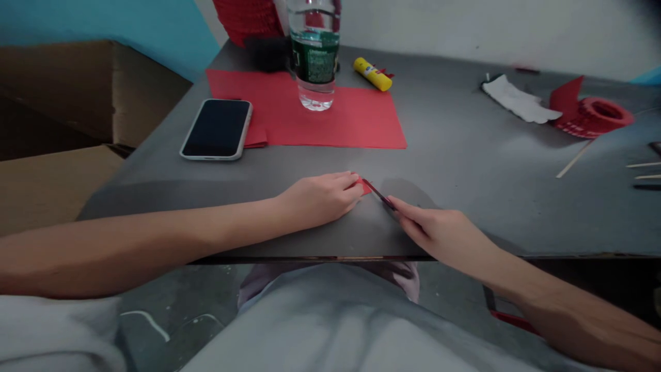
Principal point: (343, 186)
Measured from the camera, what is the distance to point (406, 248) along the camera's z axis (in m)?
0.218

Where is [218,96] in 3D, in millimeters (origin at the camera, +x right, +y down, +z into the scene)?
(-219, -209, 284)

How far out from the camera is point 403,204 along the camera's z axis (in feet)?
0.667

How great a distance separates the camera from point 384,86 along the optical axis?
0.356 meters

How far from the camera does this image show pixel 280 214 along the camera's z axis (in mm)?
162

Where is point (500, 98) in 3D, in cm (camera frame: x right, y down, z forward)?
(39.8, -29.7, 40.9)

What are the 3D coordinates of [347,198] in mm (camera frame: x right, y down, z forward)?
(5, 17, 181)

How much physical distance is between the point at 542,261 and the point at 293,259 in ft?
1.193

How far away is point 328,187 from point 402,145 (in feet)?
0.673

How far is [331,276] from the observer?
1.033 feet

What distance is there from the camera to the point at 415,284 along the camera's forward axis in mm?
426

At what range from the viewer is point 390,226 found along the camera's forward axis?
229mm

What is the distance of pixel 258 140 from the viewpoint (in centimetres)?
25.4

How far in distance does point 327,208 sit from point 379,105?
12.64 inches

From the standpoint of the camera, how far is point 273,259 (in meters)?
0.202
